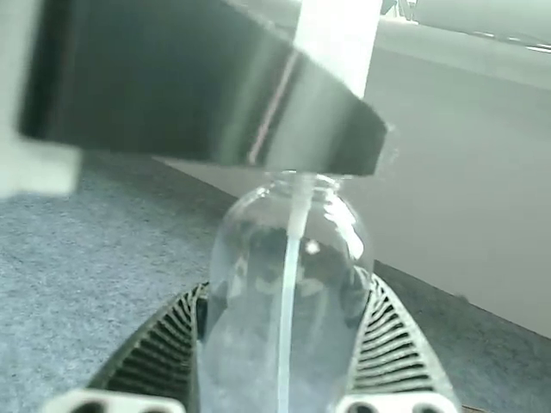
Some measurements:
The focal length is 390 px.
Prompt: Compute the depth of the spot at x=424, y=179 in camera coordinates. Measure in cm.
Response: 44.3 centimetres

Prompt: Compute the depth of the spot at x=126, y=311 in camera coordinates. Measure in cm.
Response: 31.1 centimetres

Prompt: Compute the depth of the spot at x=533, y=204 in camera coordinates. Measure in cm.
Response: 39.6 centimetres

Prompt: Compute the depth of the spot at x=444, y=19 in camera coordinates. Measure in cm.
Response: 36.8 centimetres

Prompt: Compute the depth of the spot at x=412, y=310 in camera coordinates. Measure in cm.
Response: 40.7 centimetres

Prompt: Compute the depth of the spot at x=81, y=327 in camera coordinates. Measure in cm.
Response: 28.7 centimetres

